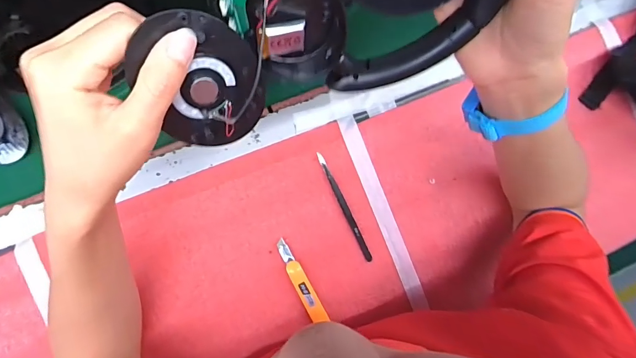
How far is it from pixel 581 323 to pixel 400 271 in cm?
19.3

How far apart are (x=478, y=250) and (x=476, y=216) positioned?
4.5cm

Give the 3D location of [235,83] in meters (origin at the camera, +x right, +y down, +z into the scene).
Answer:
(-0.049, -0.057, 0.222)

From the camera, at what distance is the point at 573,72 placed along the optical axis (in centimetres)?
45.8

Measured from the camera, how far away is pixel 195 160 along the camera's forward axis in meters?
0.411

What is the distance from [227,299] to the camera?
40.4 centimetres

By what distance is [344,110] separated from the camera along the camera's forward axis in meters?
0.425

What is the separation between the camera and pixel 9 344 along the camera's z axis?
377mm

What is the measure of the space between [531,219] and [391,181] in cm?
14.3

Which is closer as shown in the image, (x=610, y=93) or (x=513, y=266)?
(x=513, y=266)

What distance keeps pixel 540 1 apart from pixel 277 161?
280mm

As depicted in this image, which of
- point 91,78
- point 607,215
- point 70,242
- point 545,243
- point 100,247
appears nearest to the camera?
point 91,78

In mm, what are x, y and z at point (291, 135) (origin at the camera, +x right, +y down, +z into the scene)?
(-30, -50, 421)

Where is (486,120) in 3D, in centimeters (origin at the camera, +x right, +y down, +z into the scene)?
(12.5, -4.3, 27.5)

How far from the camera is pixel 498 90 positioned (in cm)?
24.5

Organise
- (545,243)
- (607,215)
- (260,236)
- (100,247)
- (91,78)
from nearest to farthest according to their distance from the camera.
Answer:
1. (91,78)
2. (100,247)
3. (545,243)
4. (260,236)
5. (607,215)

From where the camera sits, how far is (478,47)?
238 mm

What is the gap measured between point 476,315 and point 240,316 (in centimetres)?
24.1

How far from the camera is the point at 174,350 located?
0.393 metres

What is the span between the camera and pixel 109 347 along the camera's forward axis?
0.311 m

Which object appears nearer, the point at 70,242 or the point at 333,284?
the point at 70,242

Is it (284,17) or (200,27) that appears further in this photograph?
(284,17)

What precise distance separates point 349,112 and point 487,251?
9.38 inches
